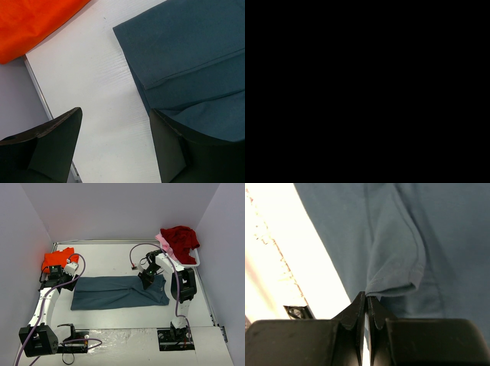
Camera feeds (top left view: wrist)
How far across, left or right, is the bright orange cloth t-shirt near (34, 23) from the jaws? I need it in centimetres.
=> Left 15.3 cm.
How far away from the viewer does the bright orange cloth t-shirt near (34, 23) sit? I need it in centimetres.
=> 27.0 cm.
